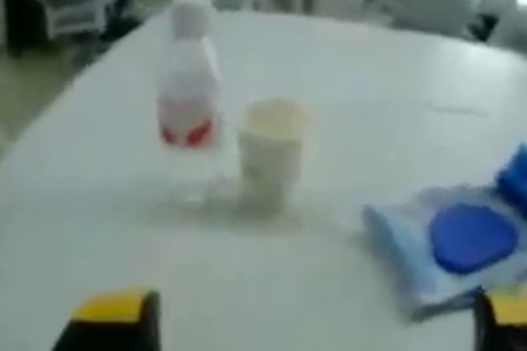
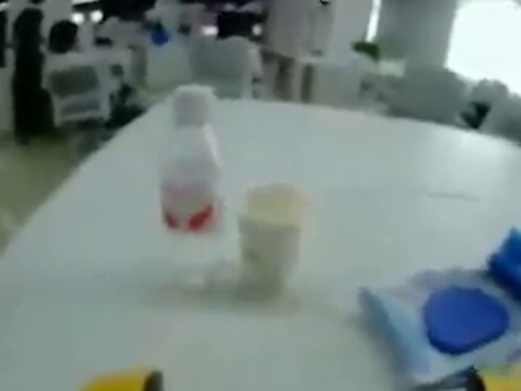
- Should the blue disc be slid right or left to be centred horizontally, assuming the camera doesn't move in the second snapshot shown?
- left
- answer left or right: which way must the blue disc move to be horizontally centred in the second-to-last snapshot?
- left
